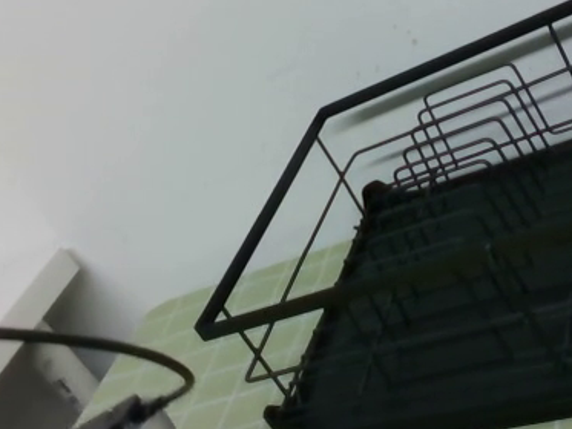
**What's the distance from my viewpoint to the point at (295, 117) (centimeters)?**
about 84.7 centimeters

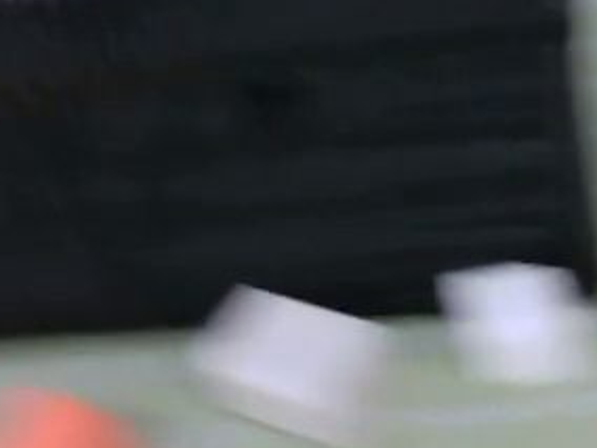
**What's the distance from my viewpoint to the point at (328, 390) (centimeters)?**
about 47.5 centimeters

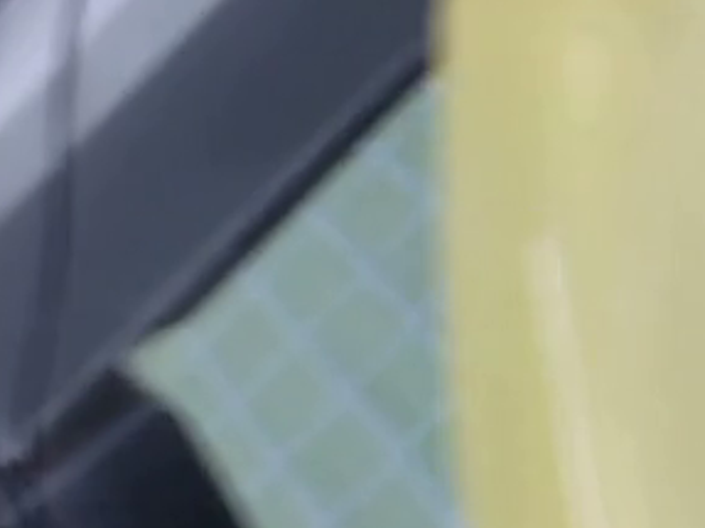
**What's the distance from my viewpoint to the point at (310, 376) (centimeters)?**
about 54.2 centimeters

